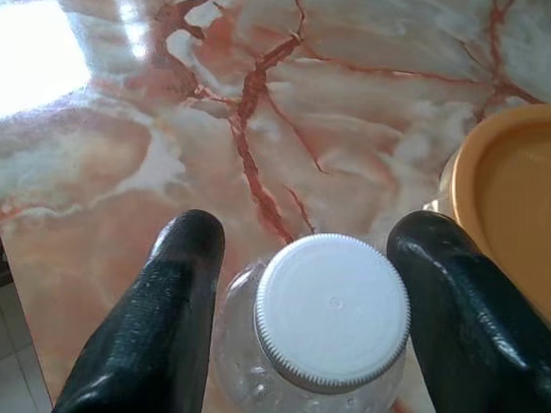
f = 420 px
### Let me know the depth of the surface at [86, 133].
0.243 m

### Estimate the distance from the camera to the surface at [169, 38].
0.286 m

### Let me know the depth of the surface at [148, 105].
0.257 m

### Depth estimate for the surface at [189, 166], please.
0.238 m

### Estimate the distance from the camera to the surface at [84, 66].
0.268 m

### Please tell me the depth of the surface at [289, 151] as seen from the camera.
0.248 m

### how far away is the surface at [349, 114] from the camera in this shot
0.266 m

